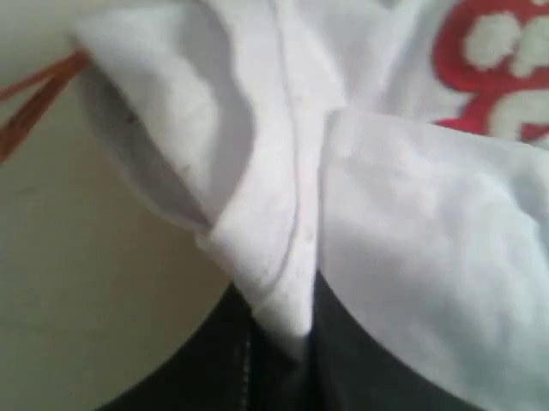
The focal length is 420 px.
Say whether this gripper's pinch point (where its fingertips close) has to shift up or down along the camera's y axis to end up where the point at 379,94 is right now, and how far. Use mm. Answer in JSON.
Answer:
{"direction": "up", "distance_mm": 73}

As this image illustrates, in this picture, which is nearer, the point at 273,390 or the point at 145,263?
the point at 273,390

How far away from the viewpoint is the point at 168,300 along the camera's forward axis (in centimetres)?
15.9

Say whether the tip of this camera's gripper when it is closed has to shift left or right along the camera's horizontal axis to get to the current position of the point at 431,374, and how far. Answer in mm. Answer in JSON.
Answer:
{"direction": "right", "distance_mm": 59}

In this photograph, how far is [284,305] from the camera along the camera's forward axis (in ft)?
0.304

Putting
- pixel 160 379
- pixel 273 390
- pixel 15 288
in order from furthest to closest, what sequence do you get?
pixel 15 288, pixel 273 390, pixel 160 379

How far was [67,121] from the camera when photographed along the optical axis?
0.538 feet

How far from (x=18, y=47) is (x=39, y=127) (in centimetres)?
3.4

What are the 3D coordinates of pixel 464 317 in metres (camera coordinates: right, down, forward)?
(0.075, 0.051, 0.167)

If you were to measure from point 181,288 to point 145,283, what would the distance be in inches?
0.53

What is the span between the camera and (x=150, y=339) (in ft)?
0.510

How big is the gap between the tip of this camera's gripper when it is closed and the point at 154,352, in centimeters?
6.4

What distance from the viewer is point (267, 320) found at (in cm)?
9.2

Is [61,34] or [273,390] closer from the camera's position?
[273,390]

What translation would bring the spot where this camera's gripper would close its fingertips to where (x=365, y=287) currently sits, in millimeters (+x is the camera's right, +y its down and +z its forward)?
(34, 7, 41)

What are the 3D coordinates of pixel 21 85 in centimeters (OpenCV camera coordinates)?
(-9.6, -3.9, 16.4)

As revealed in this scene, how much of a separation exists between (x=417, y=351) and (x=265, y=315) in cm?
9.7

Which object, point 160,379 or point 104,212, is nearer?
point 160,379

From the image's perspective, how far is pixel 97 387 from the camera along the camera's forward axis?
0.150 meters

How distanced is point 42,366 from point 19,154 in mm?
77

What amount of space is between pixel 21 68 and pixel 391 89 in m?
0.152

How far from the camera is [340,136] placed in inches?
7.10

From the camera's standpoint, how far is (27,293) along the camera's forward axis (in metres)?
0.151

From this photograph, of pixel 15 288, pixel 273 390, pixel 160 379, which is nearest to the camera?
pixel 160 379

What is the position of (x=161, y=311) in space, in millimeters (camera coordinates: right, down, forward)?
(-41, 47, 158)

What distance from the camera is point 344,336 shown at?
3.16 inches

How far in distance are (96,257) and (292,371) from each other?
0.098 meters
